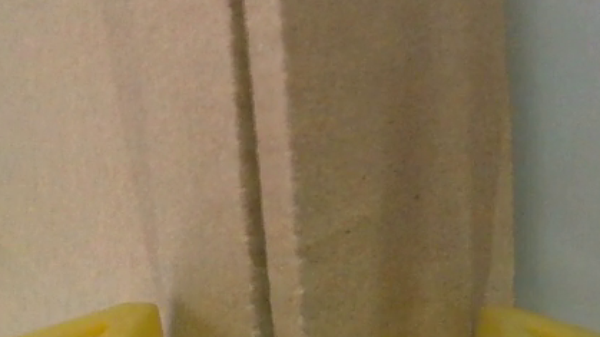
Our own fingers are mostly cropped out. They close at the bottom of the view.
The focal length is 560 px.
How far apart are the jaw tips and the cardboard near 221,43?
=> 0.051m
